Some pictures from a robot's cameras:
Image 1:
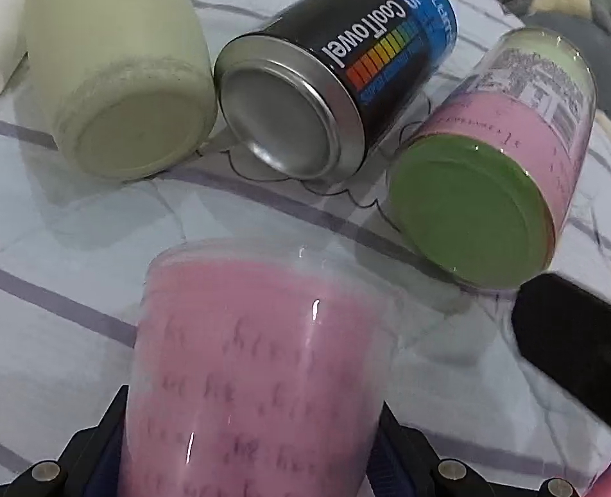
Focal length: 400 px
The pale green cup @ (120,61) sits 4.1 inches from the camera.
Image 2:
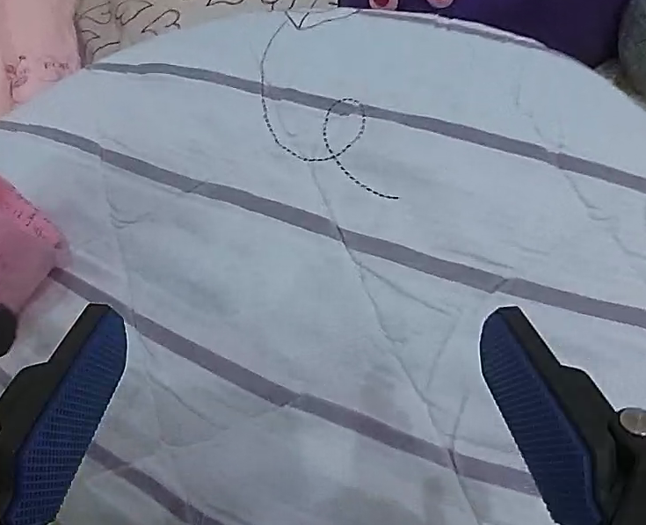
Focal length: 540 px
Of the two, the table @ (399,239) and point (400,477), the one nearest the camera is point (400,477).
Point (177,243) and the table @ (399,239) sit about 3.8 inches from each other.
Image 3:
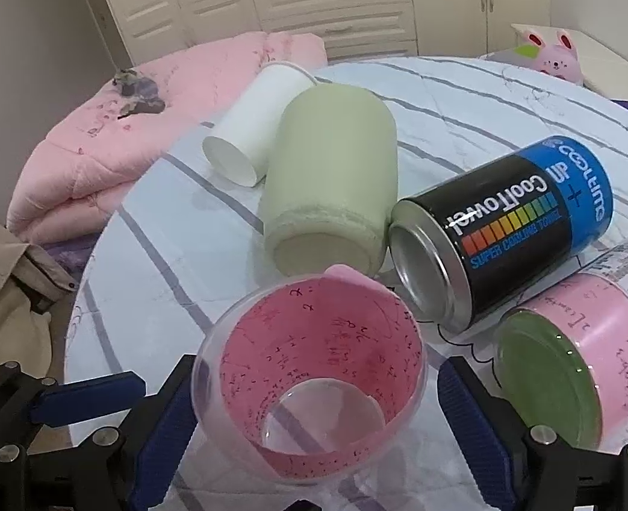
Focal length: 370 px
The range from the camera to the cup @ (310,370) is 6.1 inches.
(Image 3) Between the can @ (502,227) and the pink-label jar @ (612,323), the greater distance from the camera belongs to the can.
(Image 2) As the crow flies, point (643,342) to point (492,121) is 4.5 inches.
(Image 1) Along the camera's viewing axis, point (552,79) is 5.0 inches out.
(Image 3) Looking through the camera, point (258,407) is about 5.6 inches away.
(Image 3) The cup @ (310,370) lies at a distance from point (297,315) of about 1.5 inches.
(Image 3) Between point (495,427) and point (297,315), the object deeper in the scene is point (297,315).
